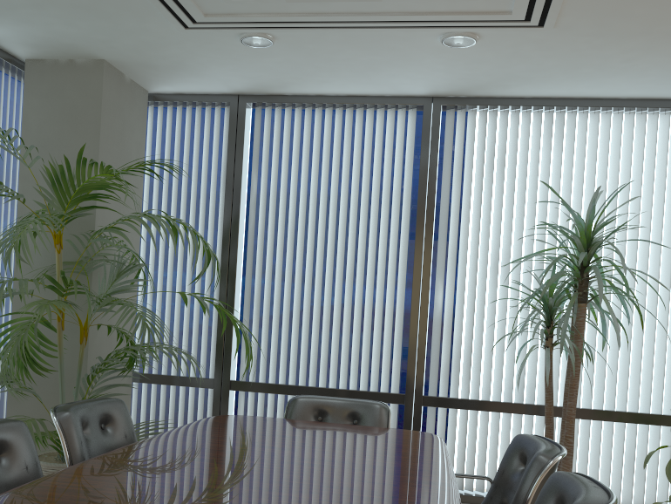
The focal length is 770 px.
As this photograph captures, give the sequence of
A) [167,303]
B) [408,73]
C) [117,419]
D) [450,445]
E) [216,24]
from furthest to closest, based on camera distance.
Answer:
[167,303], [450,445], [408,73], [216,24], [117,419]

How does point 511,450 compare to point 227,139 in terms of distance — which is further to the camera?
point 227,139

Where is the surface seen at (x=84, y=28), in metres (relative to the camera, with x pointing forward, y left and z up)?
(4.85, 1.56, 1.38)

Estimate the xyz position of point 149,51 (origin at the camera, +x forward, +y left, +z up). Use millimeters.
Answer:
(5219, 1241, 1332)

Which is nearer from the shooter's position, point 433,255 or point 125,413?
point 125,413

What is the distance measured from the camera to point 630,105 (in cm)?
572

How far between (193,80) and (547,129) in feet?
8.79

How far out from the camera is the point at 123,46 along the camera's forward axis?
5.16 metres

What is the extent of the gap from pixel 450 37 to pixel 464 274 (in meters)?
1.93

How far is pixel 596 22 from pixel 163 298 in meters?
3.81

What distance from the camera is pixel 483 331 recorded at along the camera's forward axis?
19.1 feet

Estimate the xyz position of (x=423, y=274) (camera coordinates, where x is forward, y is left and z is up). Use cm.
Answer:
(585, -66, -17)

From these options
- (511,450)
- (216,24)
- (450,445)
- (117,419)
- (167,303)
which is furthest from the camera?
(167,303)

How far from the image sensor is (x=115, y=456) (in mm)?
3067

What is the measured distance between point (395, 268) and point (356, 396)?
103 centimetres

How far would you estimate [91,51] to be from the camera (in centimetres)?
530

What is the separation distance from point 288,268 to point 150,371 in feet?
4.74

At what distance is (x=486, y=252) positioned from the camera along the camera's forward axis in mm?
5882

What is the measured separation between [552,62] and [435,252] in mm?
1654

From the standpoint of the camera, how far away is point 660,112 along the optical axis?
19.1 ft

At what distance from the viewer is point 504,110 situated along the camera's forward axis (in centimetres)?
596

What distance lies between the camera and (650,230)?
571 cm

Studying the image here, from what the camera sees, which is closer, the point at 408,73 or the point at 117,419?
the point at 117,419
